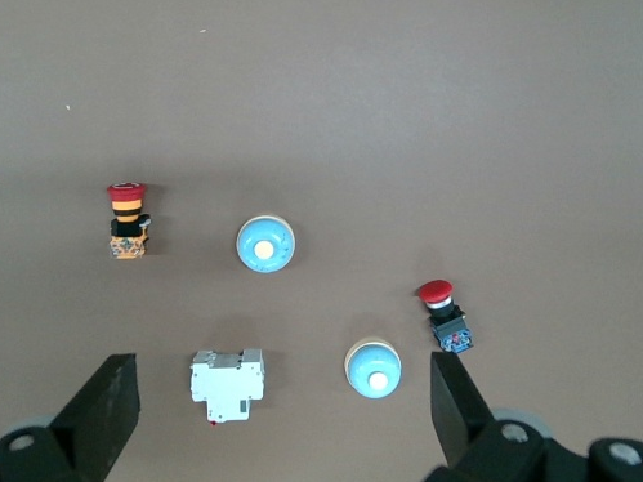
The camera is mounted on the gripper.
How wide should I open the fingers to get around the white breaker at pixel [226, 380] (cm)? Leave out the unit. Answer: 7.8
